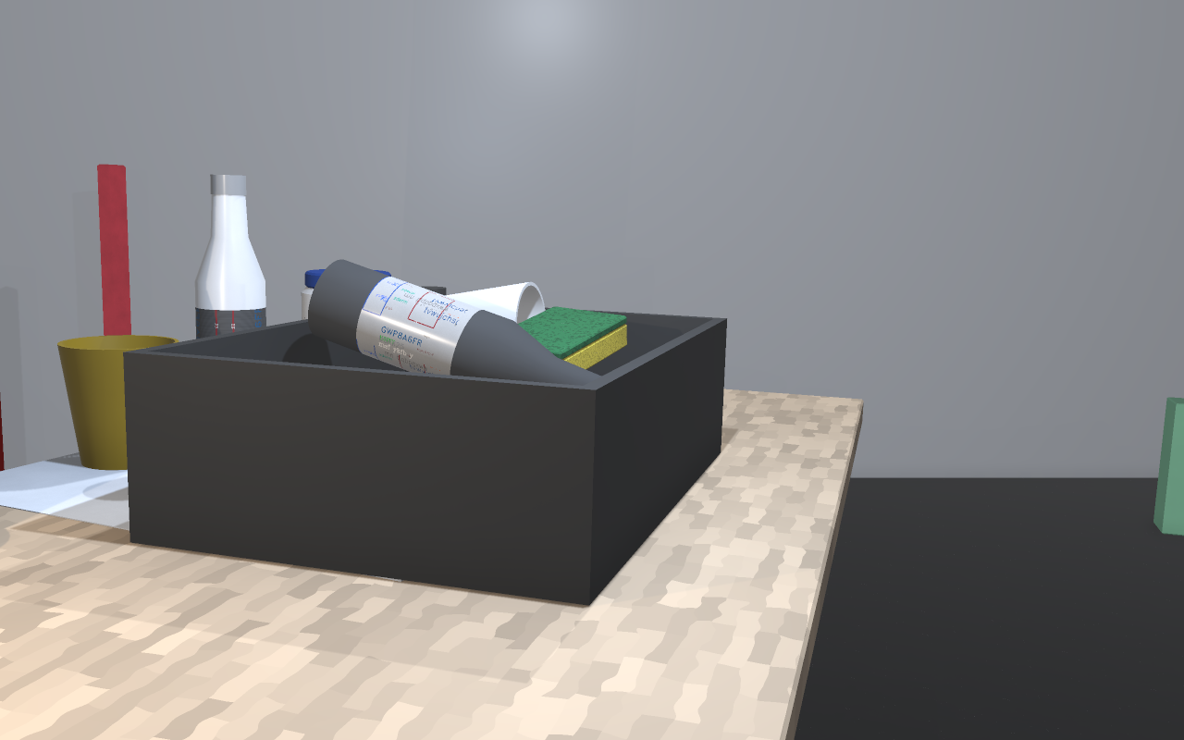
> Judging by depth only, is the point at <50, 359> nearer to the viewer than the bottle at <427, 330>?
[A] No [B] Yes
A
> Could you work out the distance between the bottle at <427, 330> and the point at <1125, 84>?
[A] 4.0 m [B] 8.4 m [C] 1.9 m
A
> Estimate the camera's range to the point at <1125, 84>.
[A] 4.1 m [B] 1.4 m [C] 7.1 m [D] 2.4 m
A
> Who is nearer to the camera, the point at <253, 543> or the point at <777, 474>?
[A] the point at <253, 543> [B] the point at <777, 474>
A
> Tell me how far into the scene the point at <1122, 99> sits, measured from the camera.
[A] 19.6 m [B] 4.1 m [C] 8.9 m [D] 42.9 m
B
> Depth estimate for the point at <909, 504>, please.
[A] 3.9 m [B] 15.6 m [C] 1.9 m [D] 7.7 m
A
